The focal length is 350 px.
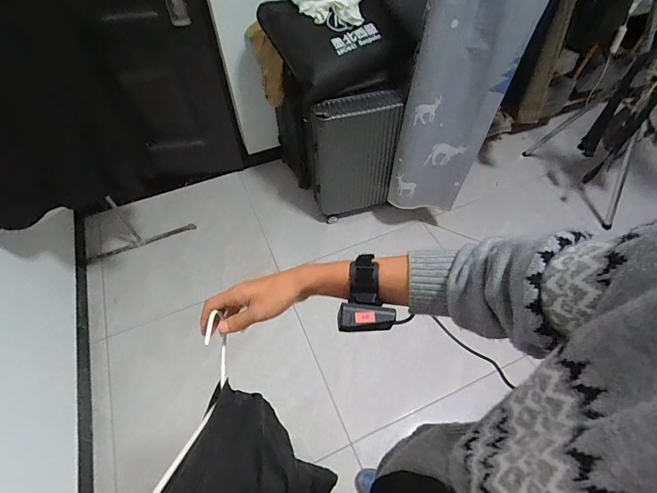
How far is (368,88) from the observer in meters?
1.49

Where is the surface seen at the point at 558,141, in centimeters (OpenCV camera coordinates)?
(132.6, -60.4, 203.4)

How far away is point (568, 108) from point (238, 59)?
1.93m

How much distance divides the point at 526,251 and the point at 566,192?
1864 mm

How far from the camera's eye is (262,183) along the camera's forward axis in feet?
7.18

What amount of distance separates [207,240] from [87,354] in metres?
0.76

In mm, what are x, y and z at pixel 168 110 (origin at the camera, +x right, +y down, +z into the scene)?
(-864, -733, 1908)

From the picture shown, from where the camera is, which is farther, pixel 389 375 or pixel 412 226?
pixel 412 226

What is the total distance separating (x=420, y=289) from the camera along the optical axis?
42.7cm

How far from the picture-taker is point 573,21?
50.47 inches

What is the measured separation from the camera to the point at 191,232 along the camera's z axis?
1.91 metres

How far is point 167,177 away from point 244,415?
1.98 m

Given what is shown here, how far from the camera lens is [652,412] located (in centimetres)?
18.4

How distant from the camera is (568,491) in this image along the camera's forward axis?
0.707ft

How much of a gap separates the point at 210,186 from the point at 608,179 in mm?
2089

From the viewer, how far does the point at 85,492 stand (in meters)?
1.14

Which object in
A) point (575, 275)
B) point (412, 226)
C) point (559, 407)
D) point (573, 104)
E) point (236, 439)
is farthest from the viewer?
point (573, 104)

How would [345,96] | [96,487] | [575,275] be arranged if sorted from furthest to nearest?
[345,96]
[96,487]
[575,275]

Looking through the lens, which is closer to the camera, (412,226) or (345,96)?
(345,96)

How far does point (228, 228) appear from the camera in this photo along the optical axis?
6.468 feet

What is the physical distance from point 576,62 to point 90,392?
8.754ft

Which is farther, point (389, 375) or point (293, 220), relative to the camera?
point (293, 220)

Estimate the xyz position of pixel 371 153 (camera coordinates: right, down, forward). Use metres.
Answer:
(0.198, -0.433, 1.642)
